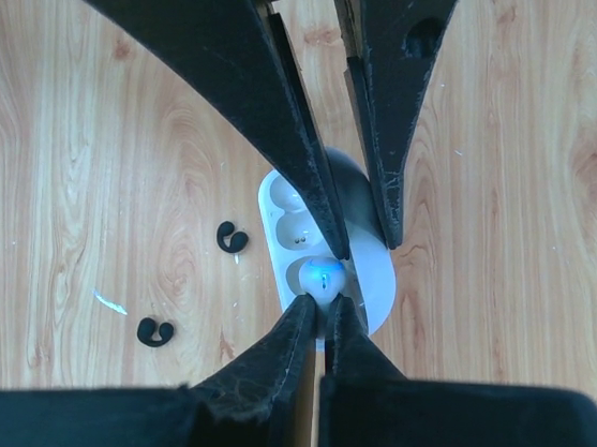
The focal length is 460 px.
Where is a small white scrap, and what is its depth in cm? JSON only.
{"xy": [117, 308], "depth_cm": 36.8}
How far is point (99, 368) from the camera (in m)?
0.363
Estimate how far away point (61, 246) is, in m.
0.365
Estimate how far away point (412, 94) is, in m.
0.096
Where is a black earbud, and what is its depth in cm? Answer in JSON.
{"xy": [148, 326], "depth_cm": 36.1}
